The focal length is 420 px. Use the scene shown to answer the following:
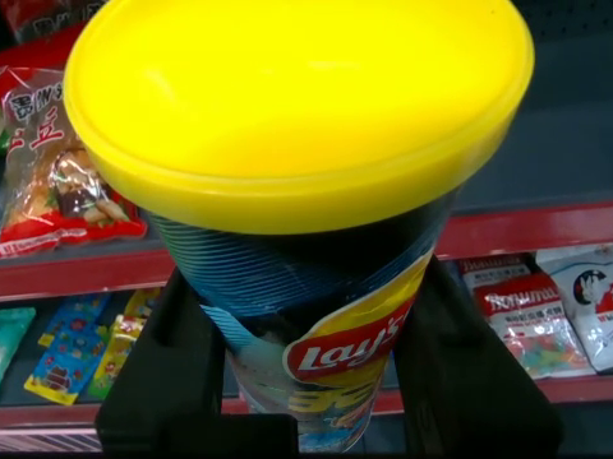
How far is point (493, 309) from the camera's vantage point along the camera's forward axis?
2.352 ft

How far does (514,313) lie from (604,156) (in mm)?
369

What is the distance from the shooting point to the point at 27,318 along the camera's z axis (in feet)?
2.74

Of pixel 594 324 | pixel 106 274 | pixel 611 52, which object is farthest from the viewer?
pixel 594 324

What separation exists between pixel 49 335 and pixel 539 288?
3.026 feet

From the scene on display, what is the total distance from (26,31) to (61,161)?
22.0 centimetres

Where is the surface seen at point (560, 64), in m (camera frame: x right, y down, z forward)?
(0.297, -0.195, 0.516)

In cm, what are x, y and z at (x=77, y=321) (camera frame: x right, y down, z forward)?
(-46.6, 18.9, 80.5)

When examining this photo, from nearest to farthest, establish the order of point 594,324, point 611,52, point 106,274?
1. point 106,274
2. point 611,52
3. point 594,324

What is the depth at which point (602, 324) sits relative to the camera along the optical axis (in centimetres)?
69.7

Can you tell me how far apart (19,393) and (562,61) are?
101.5 centimetres

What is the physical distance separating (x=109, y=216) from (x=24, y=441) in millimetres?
342

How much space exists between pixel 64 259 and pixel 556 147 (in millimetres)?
501

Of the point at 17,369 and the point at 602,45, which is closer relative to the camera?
the point at 602,45

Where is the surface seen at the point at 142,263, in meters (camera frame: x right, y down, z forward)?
(-0.161, 0.034, 0.395)

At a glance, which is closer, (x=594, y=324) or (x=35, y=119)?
(x=35, y=119)

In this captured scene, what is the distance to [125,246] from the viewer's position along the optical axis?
401mm

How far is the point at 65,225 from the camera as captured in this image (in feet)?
1.33

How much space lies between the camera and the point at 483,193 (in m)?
0.39

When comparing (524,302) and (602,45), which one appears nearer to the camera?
(602,45)

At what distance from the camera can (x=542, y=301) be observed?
712 mm

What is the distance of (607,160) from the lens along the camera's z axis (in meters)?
0.41

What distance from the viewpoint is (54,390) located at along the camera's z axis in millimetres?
723
